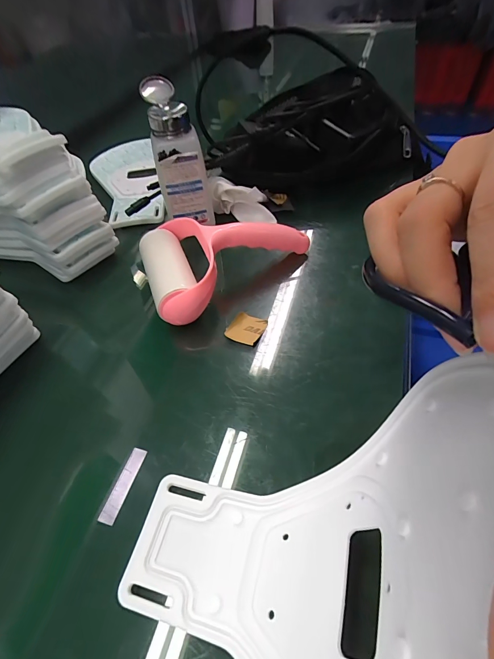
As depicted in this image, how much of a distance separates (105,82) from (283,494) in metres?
1.150

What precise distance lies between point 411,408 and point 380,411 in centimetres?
8.0

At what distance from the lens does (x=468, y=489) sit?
11.3cm

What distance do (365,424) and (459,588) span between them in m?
0.151

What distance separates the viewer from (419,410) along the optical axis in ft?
0.555

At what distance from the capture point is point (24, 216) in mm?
300

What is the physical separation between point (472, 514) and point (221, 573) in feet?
0.486

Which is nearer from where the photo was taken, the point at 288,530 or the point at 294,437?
the point at 288,530

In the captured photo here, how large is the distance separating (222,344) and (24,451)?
69.2cm

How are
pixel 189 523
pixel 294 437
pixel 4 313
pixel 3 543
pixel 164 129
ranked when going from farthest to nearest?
pixel 3 543 → pixel 164 129 → pixel 4 313 → pixel 294 437 → pixel 189 523

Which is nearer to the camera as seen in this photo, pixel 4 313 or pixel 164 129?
pixel 4 313

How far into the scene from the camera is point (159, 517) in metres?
0.213

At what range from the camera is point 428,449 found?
0.491 ft

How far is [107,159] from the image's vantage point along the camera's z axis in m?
0.544

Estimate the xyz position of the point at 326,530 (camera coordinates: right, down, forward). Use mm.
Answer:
(44, 113, 187)

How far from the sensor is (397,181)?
1.609 feet

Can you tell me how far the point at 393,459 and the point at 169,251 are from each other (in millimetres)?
260

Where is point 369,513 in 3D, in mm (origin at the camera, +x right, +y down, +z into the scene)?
(63, 95, 172)

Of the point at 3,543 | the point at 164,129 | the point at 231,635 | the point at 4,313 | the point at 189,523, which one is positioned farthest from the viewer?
the point at 3,543

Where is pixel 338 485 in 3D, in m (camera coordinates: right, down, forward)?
(0.055, 0.093, 0.200)

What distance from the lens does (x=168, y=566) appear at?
0.198 meters

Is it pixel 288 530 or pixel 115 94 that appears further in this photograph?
pixel 115 94

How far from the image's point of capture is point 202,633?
0.580 feet
